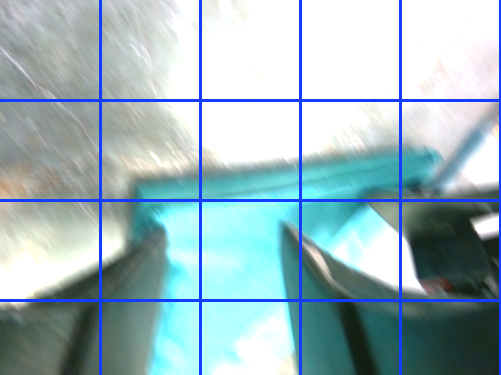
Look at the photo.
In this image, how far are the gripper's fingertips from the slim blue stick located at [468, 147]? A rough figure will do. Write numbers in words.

Twelve inches.

